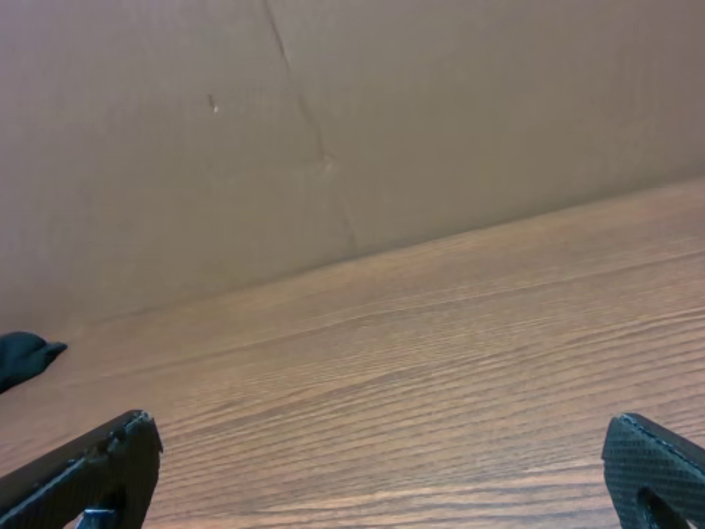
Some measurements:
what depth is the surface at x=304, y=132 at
579 millimetres
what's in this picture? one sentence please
a wood-grain surface with a plain brownish wall behind it, a small dark object at the left edge, and two dark gripper fingers at the bottom corners.
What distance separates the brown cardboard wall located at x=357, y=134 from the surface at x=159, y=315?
384 millimetres
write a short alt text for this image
a gripper's view of a mostly empty wood-grain surface against a plain brown wall.
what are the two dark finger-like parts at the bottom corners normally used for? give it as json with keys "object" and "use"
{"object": "gripper fingers", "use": "grasping and holding objects"}
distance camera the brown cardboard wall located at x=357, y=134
576 millimetres
